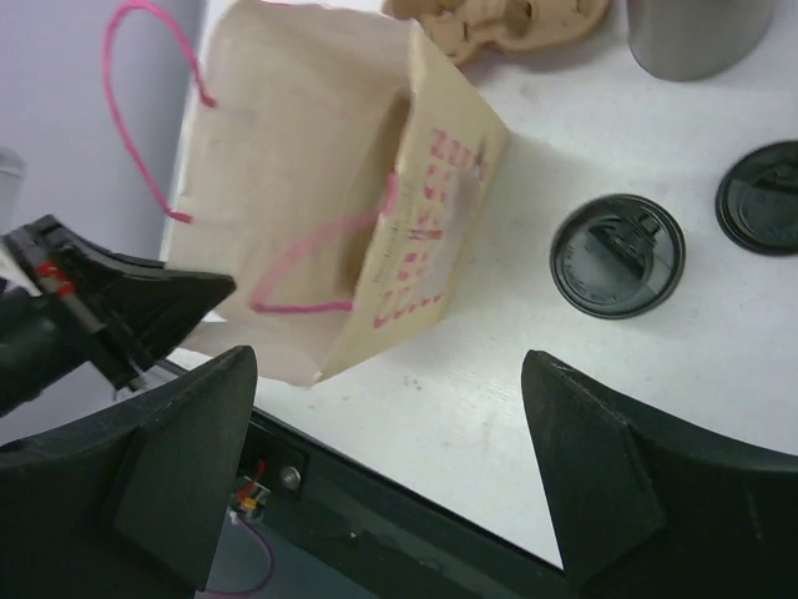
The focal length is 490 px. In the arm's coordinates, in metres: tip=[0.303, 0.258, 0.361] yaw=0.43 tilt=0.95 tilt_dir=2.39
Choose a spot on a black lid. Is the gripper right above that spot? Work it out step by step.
Black lid: at (619, 248)
Going straight down, the gripper lands at: (571, 313)
Error right in the picture ≈ 0.049 m
Error up in the picture ≈ 0.050 m
Picture right, in the arm's axes = (cos(yaw), sin(yaw)) = (cos(0.43), sin(0.43)) = (0.909, 0.417)
Picture up, in the arm's axes = (-sin(yaw), cos(yaw)) = (-0.417, 0.909)
Move = error right × picture right + error up × picture up = 0.049 × (0.909, 0.417) + 0.050 × (-0.417, 0.909) = (0.024, 0.066) m
New position = tip + move = (0.303, 0.258) + (0.024, 0.066) = (0.327, 0.324) m
Length of the move = √(0.024² + 0.066²) = 0.070 m
Lined up (within 0.02 m)? 0.070 ≥ 0.02, so no
